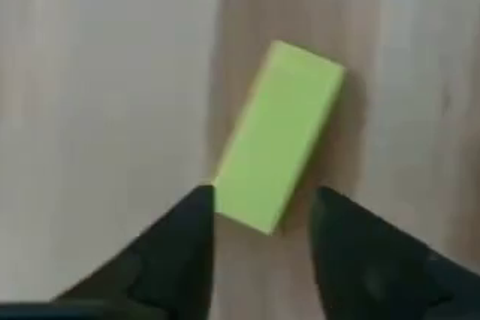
If we only count the gripper's forward direction, how far is the yellow eraser from the fingertips?
Answer: 2.1 cm
need to line up on the yellow eraser, how much each way
Answer: 0.5 cm to the right, 1.5 cm up
